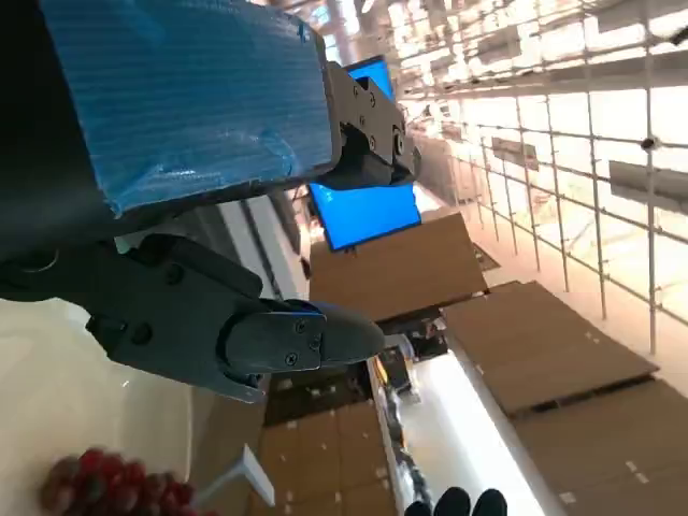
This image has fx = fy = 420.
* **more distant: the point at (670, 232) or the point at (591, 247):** The point at (591, 247).
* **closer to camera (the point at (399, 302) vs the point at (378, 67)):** The point at (378, 67).
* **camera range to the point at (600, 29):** 3.0 m.
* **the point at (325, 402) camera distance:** 3.0 m.
